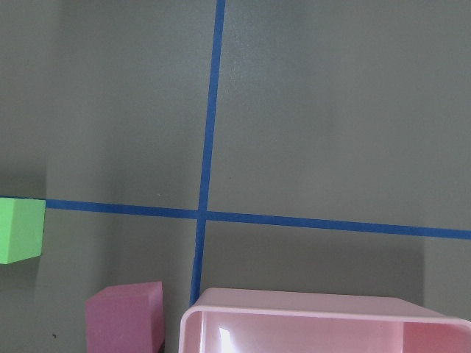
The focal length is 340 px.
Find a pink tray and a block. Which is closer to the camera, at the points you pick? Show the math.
Pink tray: pixel (229, 320), depth ≈ 37.7 cm
Block: pixel (22, 215), depth ≈ 33.8 cm
Depths: 33.8 < 37.7
Answer: block
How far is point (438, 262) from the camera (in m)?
0.39
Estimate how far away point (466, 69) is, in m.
0.41
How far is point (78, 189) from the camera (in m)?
0.38
